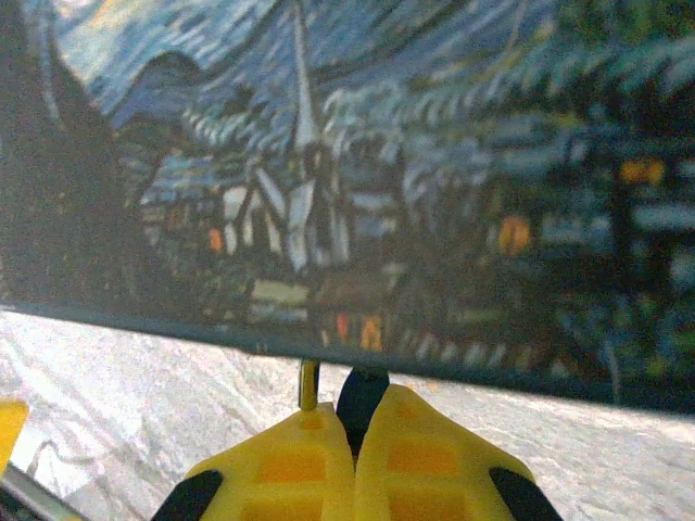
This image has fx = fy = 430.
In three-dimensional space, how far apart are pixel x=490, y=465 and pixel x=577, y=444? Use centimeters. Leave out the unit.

7.0

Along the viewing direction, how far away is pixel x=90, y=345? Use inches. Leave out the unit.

9.6

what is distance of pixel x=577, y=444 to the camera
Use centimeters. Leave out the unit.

11.6

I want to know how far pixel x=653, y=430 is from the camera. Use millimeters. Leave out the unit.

106

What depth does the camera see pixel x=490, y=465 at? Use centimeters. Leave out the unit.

6.3

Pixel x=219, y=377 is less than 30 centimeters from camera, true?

Yes.

